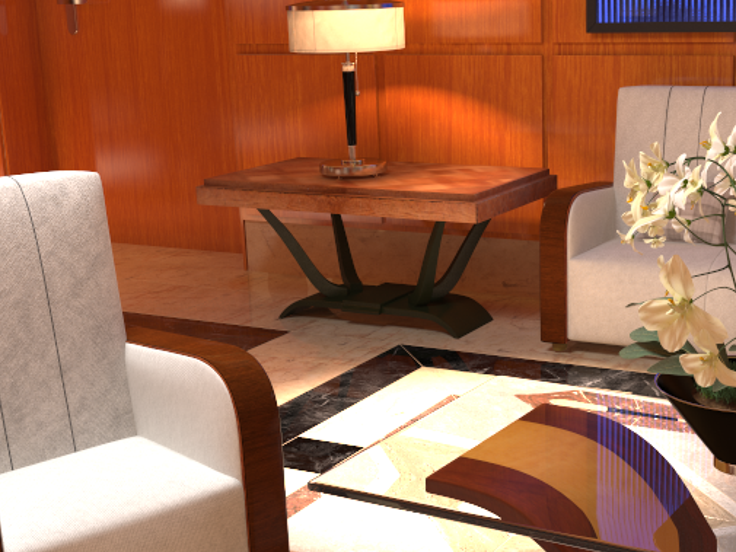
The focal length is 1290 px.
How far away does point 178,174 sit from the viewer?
6.91 metres

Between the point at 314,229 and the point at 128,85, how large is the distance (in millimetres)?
1512

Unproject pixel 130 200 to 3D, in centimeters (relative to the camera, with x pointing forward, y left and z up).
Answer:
(713, 128, 41)

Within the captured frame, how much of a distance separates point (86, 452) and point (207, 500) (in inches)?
13.7

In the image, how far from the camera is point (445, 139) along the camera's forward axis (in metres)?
5.61

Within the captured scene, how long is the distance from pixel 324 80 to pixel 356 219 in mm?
636

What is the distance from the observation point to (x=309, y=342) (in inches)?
199

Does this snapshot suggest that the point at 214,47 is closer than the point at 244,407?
No

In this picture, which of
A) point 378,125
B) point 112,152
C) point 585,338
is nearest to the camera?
point 585,338

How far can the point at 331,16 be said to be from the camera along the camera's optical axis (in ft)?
15.9

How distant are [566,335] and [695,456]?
7.76ft

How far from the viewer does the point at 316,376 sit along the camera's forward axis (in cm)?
461

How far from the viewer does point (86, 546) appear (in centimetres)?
250

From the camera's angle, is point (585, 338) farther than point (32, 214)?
Yes

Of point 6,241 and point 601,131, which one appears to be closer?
point 6,241

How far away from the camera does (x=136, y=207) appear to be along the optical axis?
712 centimetres

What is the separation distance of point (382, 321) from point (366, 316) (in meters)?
0.11

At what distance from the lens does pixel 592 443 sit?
2428mm

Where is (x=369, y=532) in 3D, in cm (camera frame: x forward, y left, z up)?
(327, 0, -65)

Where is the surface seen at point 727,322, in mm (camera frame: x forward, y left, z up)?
(4338, -1230, -158)

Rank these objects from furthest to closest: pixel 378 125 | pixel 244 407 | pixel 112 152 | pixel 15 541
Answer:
1. pixel 112 152
2. pixel 378 125
3. pixel 244 407
4. pixel 15 541

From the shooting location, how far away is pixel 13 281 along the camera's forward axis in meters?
2.80

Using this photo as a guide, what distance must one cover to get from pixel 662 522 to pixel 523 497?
0.25 m
